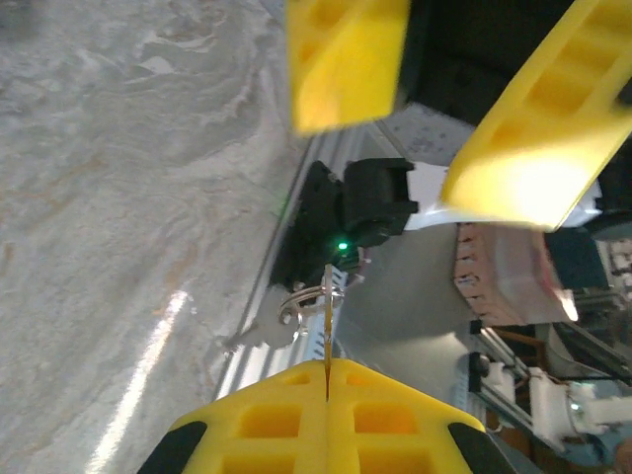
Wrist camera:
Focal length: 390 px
How far does the camera sit from the point at <540, 393>? (in mm) Digits only.
=> 936
What's the z-distance of the point at <467, 150> from the camera? (in mm) Digits only.
=> 82
Along the viewing direction, how far away is the point at <472, 367>? (in mm) Digits only.
=> 754
Please report the distance between the lens and the point at <115, 272>. (in mm) Digits only.
=> 319
At what distance from the camera does the point at <427, 281> appear? (in mm) Digits only.
=> 712
Say whether the point at <128, 310> is located less than 200 mm from the camera that shot this. (yes/no)
=> No
Tell me how far into the scene the point at <569, 259> sits, measured from the camera. (in mm) Digits only.
=> 713
